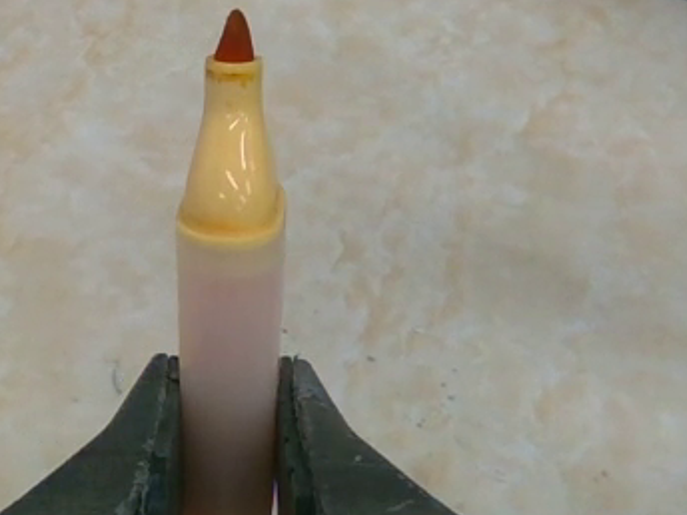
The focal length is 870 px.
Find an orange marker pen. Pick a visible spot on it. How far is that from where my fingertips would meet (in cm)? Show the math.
Where the fingertips would meet: at (233, 382), depth ≈ 14.9 cm
Orange marker pen: at (234, 194), depth ≈ 10.7 cm
Forward = object depth - fingertip depth = 10.7 - 14.9 = -4.2 cm
Right of the fingertips ≈ 0.0 cm
Down from the fingertips ≈ -2.9 cm
Distance = √(forward² + right² + down²) = √((-4.2)² + 0.0² + (-2.9)²) = 5.1 cm
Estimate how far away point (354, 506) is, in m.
0.084
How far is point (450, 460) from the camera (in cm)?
40.1
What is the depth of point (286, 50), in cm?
56.1
